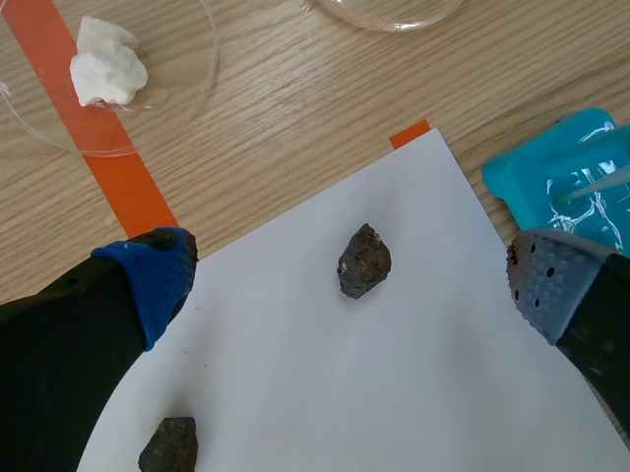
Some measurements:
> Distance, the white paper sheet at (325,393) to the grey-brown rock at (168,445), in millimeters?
61 millimeters
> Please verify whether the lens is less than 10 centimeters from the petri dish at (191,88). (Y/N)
N
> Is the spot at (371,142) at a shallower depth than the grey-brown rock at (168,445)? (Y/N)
N
